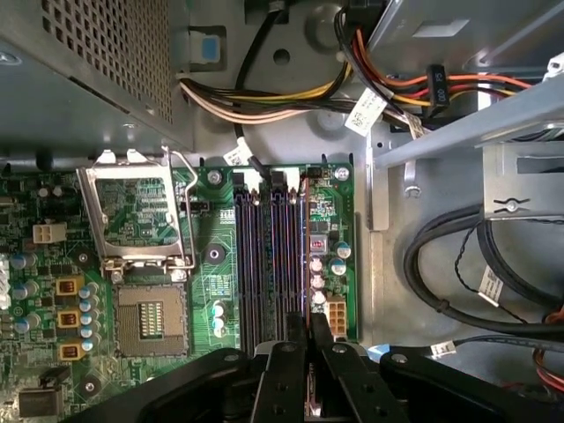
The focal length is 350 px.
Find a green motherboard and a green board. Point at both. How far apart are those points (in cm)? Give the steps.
Green motherboard: at (85, 335), depth ≈ 19.0 cm
Green board: at (134, 206), depth ≈ 19.6 cm
Gap across the image ≈ 7.5 cm
Depth gap = 19.6 - 19.0 = 0.6 cm
Distance = √(gap across the image² + depth gap²) = √(7.5² + 0.6²) = 7.5 cm
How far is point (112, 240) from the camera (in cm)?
19.5
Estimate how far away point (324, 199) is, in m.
0.198
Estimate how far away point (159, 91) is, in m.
0.148
